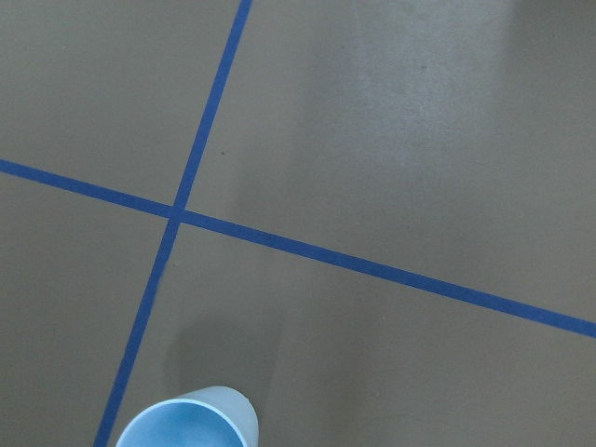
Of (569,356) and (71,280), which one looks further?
(71,280)

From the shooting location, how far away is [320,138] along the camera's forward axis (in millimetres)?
336

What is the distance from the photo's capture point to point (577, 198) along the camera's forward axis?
1.033ft

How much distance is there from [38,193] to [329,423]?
0.945 feet

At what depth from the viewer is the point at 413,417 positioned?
0.302 m

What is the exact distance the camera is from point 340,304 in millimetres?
316

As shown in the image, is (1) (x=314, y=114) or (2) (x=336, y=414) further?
(1) (x=314, y=114)

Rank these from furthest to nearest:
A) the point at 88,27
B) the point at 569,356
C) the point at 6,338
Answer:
the point at 88,27
the point at 6,338
the point at 569,356

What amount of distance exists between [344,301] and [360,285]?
1.7 cm

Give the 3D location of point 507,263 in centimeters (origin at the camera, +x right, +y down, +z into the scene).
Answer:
(15.2, 3.0, 31.2)

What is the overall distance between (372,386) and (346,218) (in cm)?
12.2

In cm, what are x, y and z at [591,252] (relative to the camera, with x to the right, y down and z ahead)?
(21.2, 2.2, 30.9)

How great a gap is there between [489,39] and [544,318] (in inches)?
8.50

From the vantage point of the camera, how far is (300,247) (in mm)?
325

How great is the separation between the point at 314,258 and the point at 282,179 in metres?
0.066

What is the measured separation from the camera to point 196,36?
0.356 meters

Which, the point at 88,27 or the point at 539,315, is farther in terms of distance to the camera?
the point at 88,27

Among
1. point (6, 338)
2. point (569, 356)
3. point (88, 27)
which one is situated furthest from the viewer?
point (88, 27)

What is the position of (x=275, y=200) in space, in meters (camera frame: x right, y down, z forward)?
(-0.018, -0.016, 0.331)

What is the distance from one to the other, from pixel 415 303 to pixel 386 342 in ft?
0.117

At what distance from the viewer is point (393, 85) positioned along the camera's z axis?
0.338 m

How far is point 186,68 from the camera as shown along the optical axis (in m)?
0.353

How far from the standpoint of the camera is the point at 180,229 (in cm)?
33.4
